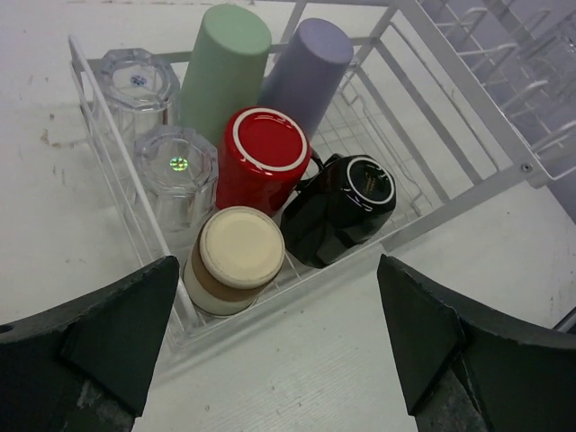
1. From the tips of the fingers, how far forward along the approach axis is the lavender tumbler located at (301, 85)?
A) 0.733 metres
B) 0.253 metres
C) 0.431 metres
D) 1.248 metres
B
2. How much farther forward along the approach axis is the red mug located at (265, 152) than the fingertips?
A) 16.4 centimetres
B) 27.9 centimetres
A
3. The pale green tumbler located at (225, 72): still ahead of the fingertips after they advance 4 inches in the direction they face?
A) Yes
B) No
A
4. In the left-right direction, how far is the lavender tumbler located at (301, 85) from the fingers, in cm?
right 1.7 centimetres
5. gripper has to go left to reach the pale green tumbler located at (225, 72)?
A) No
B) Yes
B
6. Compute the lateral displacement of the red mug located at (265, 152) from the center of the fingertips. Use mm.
left 15 millimetres
